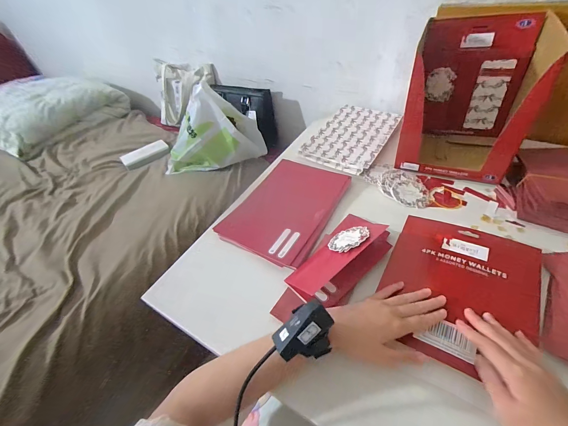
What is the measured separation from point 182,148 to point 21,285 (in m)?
0.522

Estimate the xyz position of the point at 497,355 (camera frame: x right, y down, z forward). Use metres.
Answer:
(0.238, 0.159, 0.305)

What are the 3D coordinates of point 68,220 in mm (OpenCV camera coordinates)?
(-630, 23, 800)

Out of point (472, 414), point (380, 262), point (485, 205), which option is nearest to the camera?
point (472, 414)

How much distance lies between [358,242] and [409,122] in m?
0.286

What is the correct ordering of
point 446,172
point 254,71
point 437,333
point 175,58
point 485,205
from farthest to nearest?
point 175,58, point 254,71, point 446,172, point 485,205, point 437,333

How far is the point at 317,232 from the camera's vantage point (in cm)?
51.4

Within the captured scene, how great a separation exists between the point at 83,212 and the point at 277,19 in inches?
32.40

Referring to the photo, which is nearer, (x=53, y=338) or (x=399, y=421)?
(x=399, y=421)

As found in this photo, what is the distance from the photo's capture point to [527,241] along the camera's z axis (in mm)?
455

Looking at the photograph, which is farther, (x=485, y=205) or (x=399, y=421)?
(x=485, y=205)

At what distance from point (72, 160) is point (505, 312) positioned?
4.279ft

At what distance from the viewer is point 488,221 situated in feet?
1.619

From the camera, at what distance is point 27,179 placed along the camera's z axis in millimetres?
956

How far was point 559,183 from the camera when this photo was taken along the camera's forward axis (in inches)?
18.85

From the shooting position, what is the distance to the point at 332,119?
30.43 inches

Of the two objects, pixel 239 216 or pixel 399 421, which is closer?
pixel 399 421

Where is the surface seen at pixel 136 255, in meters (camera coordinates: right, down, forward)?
(-0.361, 0.105, 0.671)

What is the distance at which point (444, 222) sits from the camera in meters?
0.502

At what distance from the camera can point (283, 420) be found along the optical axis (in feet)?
1.250

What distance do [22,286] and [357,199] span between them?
31.12 inches

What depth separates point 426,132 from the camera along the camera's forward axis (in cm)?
68.6

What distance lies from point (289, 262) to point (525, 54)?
0.621 metres
